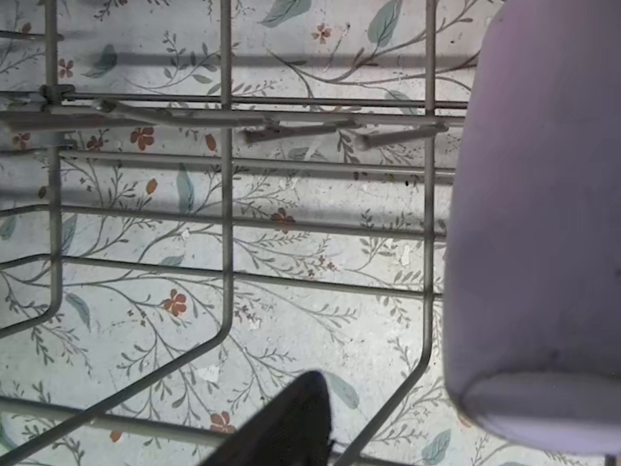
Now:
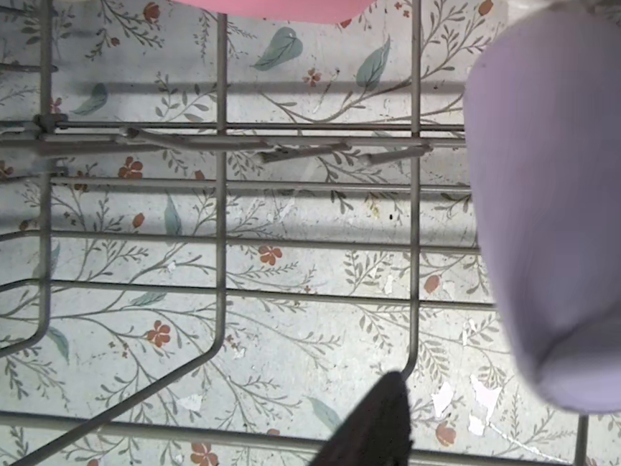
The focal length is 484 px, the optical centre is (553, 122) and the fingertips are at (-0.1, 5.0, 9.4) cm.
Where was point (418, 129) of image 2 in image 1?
[432, 106]
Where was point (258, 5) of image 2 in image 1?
out of view
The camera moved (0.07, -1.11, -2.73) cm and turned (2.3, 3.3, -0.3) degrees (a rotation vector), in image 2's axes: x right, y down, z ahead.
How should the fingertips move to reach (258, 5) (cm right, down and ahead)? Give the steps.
In image 1: out of view, so can't triangulate
Depth ≈ 18.7 cm
Right of the camera ≈ -11.4 cm
Down from the camera ≈ -4.2 cm
From the fingertips = (right, down, depth) - fingertips = (-11.4, -4.2, 18.7) - (-0.1, 5.0, 9.4) = (-11.3, -9.2, 9.3) cm
Between the fingers? no
